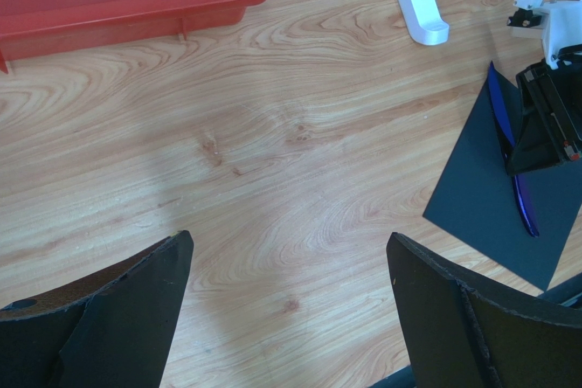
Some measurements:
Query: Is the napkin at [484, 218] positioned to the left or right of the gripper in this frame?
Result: Right
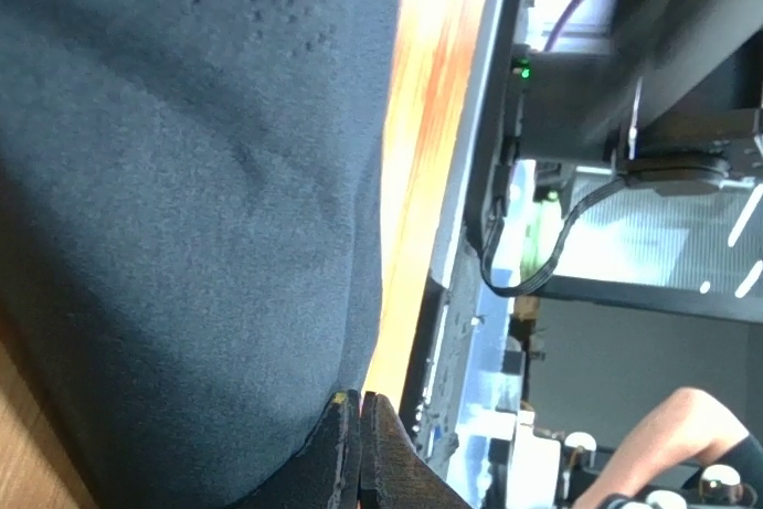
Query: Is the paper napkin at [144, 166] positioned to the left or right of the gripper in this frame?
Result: Left
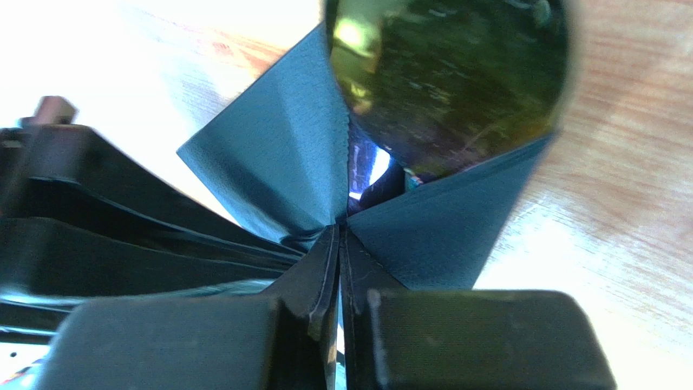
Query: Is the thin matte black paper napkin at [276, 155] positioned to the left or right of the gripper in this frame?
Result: Left
